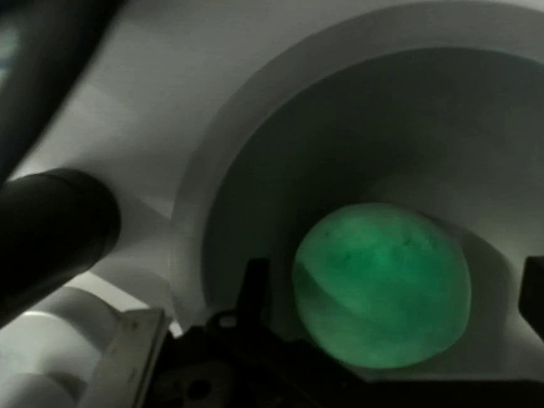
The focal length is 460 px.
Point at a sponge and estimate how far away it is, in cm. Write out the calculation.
Pixel: (382, 286)
Endpoints: (293, 290), (471, 281)
Size in pixels = √((471 − 293)² + (290 − 281)²) = 178 px
True size ≈ 5.6 cm
Depth = focal length × true size / size in pixels = 460 × 5.6 / 178 = 14.5 cm
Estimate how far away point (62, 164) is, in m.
0.150
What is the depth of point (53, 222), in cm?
12.8
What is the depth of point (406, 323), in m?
0.142
